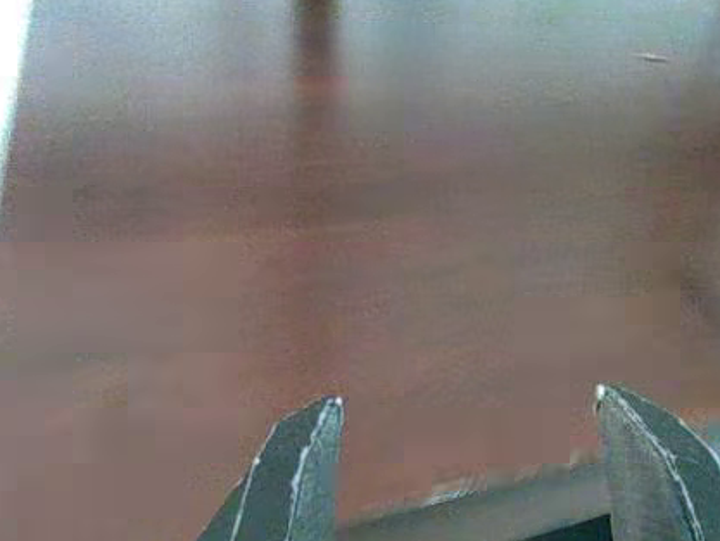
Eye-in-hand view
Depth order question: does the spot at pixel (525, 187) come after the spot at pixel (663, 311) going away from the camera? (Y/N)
Y

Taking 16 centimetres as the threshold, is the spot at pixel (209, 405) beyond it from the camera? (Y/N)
Y

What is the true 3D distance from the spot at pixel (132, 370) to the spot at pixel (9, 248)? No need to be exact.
The distance is about 11 centimetres.

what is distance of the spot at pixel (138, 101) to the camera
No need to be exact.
About 48 centimetres.

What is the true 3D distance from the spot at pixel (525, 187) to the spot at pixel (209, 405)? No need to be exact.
Straight line: 24 centimetres.

